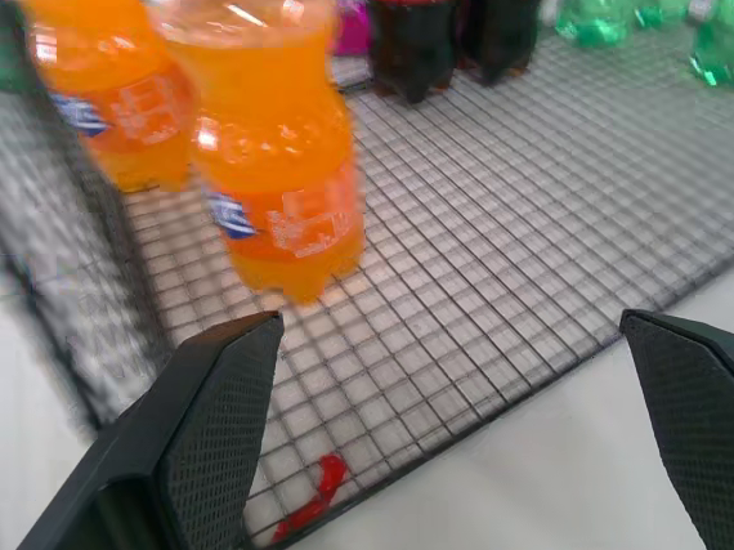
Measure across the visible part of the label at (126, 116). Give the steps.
True size ≈ 3.2 cm
Edges: (119, 87), (134, 150)
Apparent size = √((134 - 119)² + (150 - 87)²) = 65 px
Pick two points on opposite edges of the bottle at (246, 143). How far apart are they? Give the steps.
True size ≈ 5.9 cm
Edges: (192, 159), (348, 115)
Apparent size = √((348 - 192)² + (159 - 115)²) = 162 px
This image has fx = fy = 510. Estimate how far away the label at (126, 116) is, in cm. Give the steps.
Distance = focal length · true size / apparent size = 510 · 3.2 / 65 = 25.1 cm
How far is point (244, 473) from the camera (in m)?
0.082
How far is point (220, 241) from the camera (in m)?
0.263
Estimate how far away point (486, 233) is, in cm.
26.5
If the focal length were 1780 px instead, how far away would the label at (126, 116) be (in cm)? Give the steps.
Distance = focal length · true size / apparent size = 1780 · 3.2 / 65 = 87.6 cm
